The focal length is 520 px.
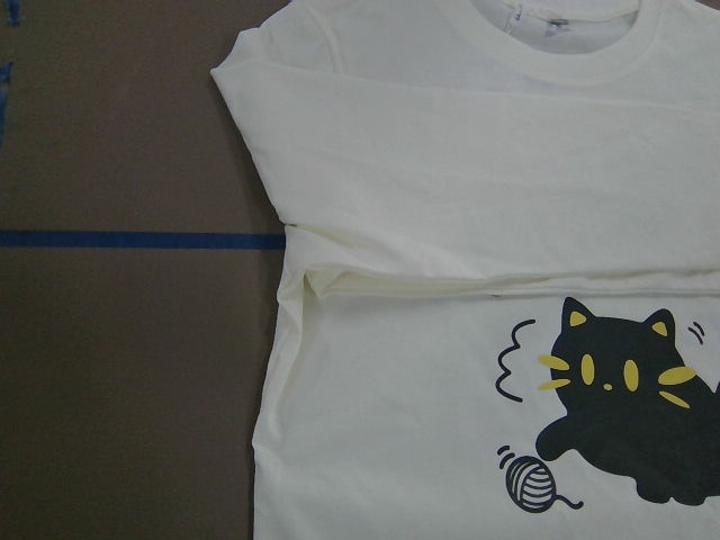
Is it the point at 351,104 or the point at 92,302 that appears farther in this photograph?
the point at 351,104

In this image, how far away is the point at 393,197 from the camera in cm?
34.2

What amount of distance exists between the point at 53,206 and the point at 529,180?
0.30m

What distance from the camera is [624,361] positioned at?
0.34m

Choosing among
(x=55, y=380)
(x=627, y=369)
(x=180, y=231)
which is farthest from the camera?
(x=627, y=369)

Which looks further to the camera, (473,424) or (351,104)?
(351,104)

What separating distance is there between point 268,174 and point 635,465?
0.29 meters

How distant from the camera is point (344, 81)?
0.36 metres

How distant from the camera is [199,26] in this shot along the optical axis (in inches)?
13.82

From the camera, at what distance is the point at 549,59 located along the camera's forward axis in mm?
398

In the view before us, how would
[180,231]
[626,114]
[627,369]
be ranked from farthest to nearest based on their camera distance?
[626,114]
[627,369]
[180,231]

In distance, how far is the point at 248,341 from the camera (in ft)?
1.00

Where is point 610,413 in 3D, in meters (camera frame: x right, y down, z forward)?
(0.158, 0.089, 0.330)

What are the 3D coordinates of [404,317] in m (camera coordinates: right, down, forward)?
(0.027, 0.028, 0.322)

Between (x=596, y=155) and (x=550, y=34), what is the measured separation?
4.13 inches

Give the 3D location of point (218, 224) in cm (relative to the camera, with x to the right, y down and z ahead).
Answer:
(-8.6, -3.0, 31.9)

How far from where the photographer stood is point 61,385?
280 millimetres

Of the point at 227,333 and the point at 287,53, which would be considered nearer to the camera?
the point at 227,333

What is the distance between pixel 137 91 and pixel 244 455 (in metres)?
0.23

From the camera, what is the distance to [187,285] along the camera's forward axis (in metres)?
0.31

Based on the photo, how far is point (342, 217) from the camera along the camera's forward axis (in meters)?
0.33

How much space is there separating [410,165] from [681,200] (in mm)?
206

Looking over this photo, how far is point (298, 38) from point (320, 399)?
244 mm
